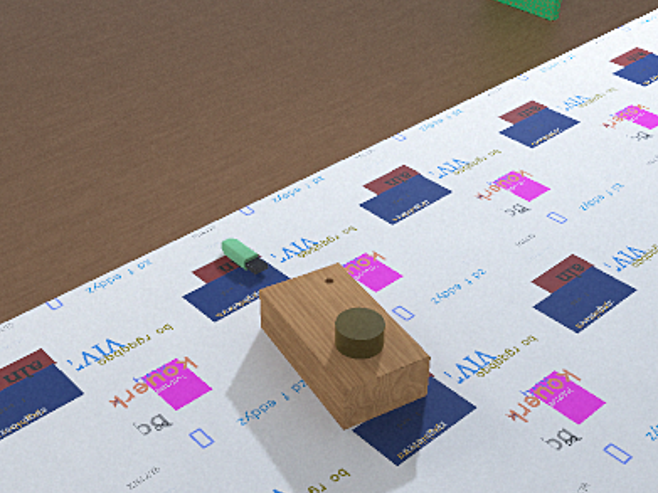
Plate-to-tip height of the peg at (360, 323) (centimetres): 1.6 cm
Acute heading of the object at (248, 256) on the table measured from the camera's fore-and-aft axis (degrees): 42°
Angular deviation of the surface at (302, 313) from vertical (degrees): 90°
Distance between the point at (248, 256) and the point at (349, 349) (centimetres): 15.6 cm
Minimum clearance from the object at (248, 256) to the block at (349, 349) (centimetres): 5.2 cm
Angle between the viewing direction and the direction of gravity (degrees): 54°
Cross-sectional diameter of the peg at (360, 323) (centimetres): 3.1 cm
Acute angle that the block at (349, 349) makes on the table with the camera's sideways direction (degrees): 60°
